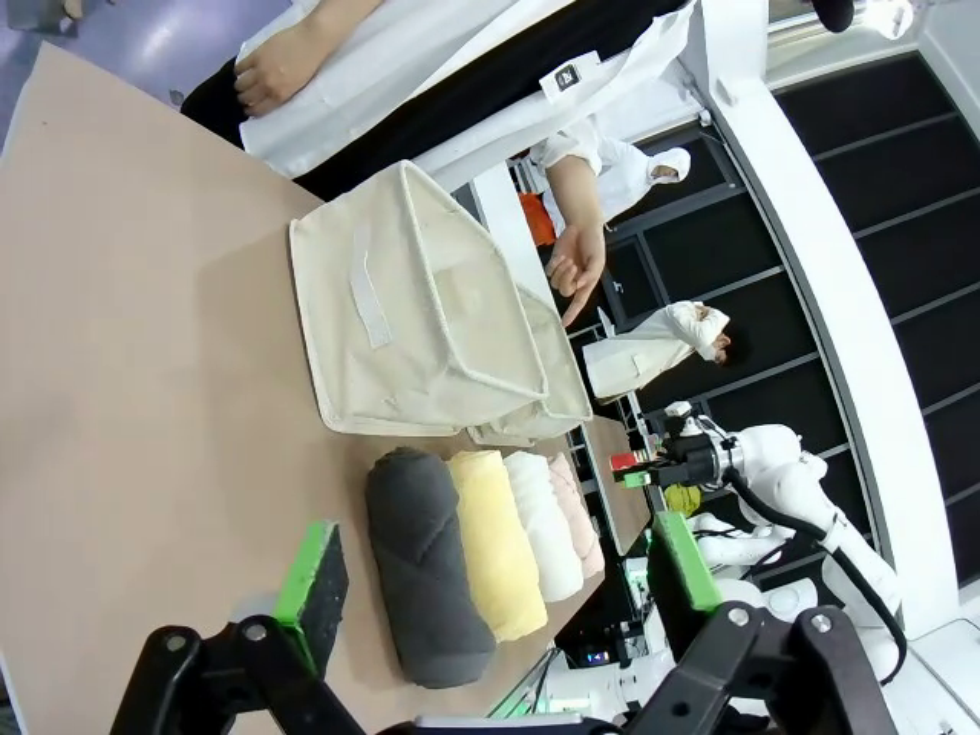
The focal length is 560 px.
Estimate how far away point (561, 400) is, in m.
0.990
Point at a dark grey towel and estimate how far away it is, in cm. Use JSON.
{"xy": [444, 642], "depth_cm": 41.1}
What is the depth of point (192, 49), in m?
1.498
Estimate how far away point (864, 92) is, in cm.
339.1
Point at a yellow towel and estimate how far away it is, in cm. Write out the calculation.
Position in the image: (501, 570)
Endpoints: (478, 452), (515, 638)
Size in the image = sqrt((515 - 478)^2 + (638 - 452)^2) = 190 px
True size: about 20.9 cm
Depth = focal length * true size / size in the image = 560 * 20.9 / 190 = 61.6 cm
